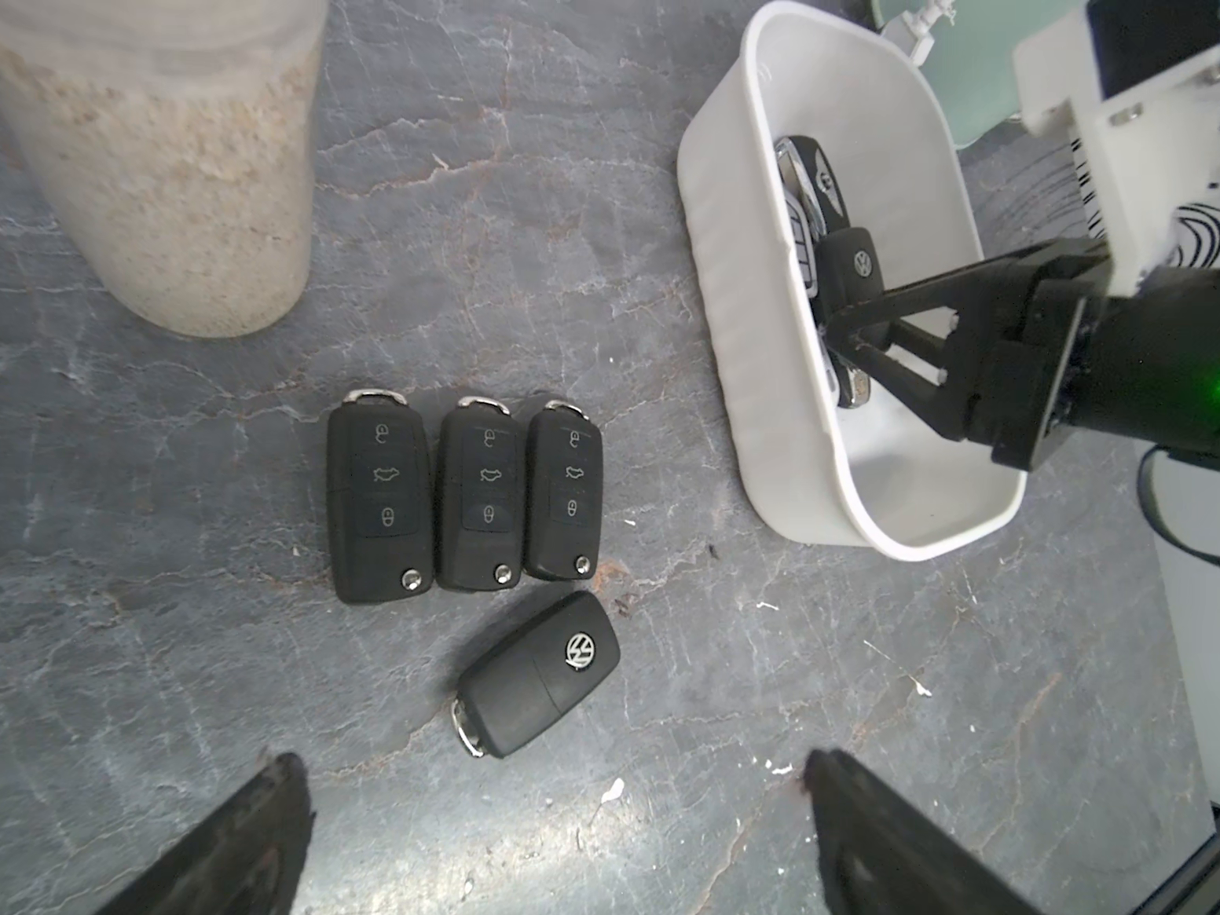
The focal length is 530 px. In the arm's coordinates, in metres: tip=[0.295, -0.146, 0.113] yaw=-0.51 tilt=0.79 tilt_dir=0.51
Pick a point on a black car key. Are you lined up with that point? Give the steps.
Black car key: pixel (377, 440)
Going straight down, the gripper lands at: (417, 680)
Gap right in the image ≈ -0.021 m
Gap up in the image ≈ 0.076 m
Image right, in the arm's axes = (cos(yaw), sin(yaw)) = (cos(-0.51), sin(-0.51)) = (0.873, -0.488)
Image up, in the arm's axes = (-sin(yaw), cos(yaw)) = (0.488, 0.873)
Move = gap right × image right + gap up × image up = -0.021 × (0.873, -0.488) + 0.076 × (0.488, 0.873) = (0.019, 0.077) m
Target = tip + move = (0.295, -0.146) + (0.019, 0.077) = (0.314, -0.069) m
Distance to move = √(0.019² + 0.077²) = 0.079 m
Lined up (within 0.02 m)? 0.079 ≥ 0.02, so no
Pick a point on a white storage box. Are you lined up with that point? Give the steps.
White storage box: pixel (807, 83)
Going straight down, the gripper lands at: (417, 680)
Gap right in the image ≈ 0.186 m
Gap up in the image ≈ 0.279 m
Image right, in the arm's axes = (cos(yaw), sin(yaw)) = (cos(-0.51), sin(-0.51)) = (0.873, -0.488)
Image up, in the arm's axes = (-sin(yaw), cos(yaw)) = (0.488, 0.873)
Move = gap right × image right + gap up × image up = 0.186 × (0.873, -0.488) + 0.279 × (0.488, 0.873) = (0.299, 0.153) m
Target = tip + move = (0.295, -0.146) + (0.299, 0.153) = (0.594, 0.007) m
Distance to move = √(0.299² + 0.153²) = 0.336 m
Lined up (within 0.02 m)? 0.336 ≥ 0.02, so no
